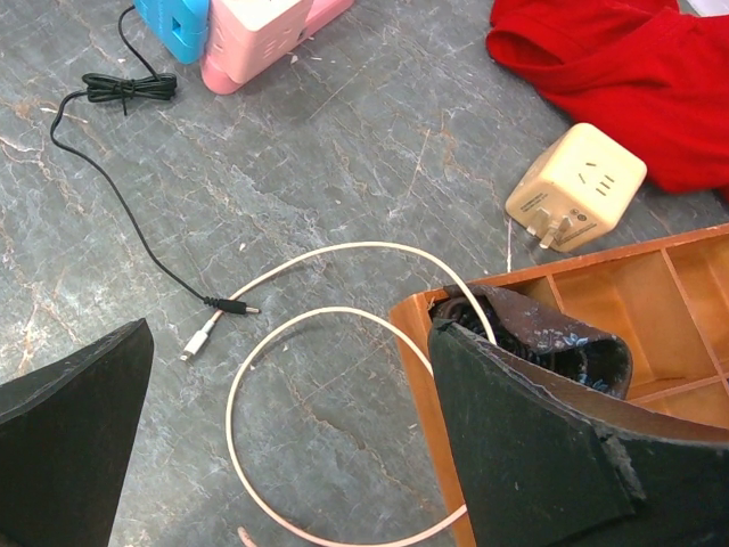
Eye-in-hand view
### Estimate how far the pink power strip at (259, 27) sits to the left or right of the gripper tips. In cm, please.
It's 1.9 centimeters left.

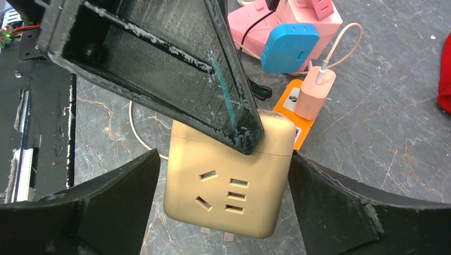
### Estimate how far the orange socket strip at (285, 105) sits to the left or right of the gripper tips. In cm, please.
It's 7.6 centimeters right.

